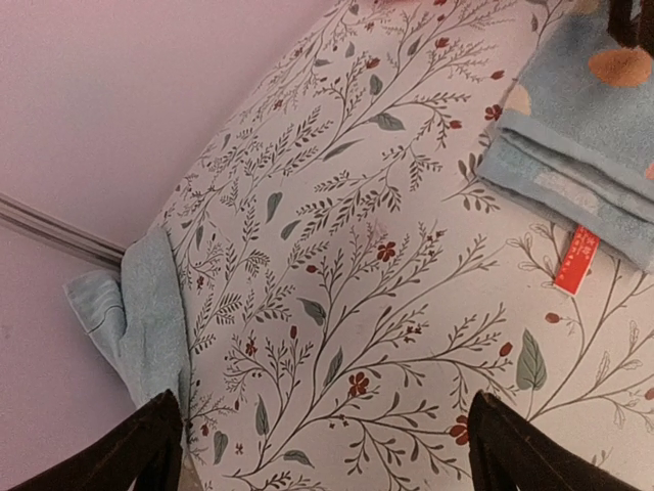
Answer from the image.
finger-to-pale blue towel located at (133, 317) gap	34.0 cm
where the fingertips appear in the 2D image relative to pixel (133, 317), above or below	below
